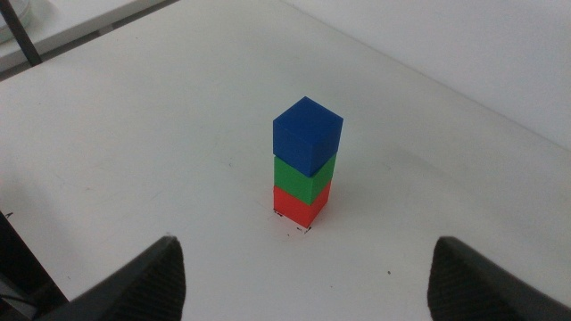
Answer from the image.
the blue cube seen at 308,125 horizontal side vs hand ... right
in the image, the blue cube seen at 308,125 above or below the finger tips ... above
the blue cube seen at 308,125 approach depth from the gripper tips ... 27.5 centimeters
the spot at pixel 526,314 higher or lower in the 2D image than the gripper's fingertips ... lower
